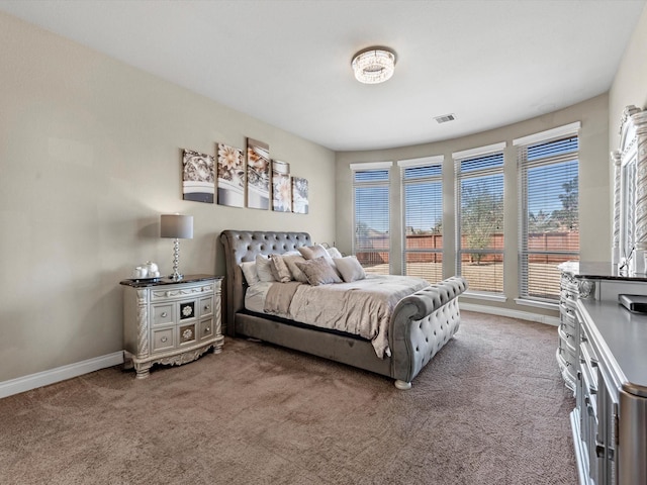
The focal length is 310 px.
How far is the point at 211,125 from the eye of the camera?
3.84 meters

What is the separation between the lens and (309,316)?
3.12 meters

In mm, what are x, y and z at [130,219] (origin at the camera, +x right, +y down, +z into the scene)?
(-1942, -229, 3113)

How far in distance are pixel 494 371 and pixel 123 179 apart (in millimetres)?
3998

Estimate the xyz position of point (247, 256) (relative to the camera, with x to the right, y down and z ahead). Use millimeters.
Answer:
(-987, 176, 3992)

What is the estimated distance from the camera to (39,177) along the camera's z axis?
2.56 m

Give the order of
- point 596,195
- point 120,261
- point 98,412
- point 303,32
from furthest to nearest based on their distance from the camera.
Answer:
point 596,195 → point 120,261 → point 303,32 → point 98,412

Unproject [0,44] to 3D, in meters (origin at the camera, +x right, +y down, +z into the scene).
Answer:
(-2.48, -1.52, 2.37)

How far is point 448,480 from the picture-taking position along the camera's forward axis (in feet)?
5.11

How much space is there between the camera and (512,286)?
187 inches

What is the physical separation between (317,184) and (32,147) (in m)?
3.90

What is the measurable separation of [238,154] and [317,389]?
3.09 m

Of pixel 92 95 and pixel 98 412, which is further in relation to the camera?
pixel 92 95

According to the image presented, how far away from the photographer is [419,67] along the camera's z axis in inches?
121

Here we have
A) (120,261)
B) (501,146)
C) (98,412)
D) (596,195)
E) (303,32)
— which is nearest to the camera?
(98,412)

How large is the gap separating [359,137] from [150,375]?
4465 mm

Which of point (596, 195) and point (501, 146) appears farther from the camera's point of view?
point (501, 146)

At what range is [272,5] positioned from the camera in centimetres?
228

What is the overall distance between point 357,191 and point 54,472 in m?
5.44

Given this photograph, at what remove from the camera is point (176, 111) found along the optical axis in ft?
11.4

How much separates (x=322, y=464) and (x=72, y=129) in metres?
3.31

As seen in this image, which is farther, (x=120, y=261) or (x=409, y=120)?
(x=409, y=120)

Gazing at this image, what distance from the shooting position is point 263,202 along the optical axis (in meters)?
4.53
